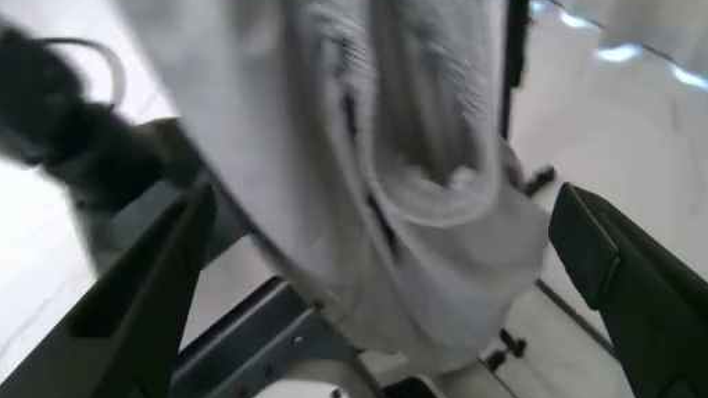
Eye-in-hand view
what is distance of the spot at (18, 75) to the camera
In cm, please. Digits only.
33.8
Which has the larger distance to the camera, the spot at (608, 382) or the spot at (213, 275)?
spot at (608, 382)
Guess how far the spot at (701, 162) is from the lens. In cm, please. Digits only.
117.7
